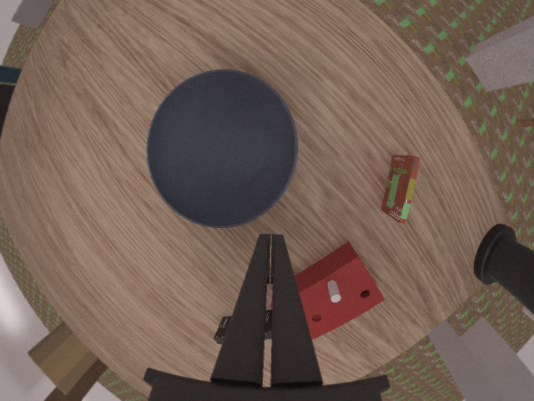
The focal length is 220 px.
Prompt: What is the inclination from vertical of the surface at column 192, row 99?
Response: 33°

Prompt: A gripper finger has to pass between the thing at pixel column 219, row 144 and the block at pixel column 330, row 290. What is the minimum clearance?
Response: 8.2 cm

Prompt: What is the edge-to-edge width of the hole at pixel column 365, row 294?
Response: 1.0 cm

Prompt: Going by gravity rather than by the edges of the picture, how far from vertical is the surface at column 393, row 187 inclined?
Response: 0°

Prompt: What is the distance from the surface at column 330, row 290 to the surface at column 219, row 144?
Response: 16.8 cm

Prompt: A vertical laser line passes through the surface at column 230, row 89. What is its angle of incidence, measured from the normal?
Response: 53°

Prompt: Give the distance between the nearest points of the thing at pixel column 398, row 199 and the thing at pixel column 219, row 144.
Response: 9.6 cm

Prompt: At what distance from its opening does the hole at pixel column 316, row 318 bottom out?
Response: 0.4 cm

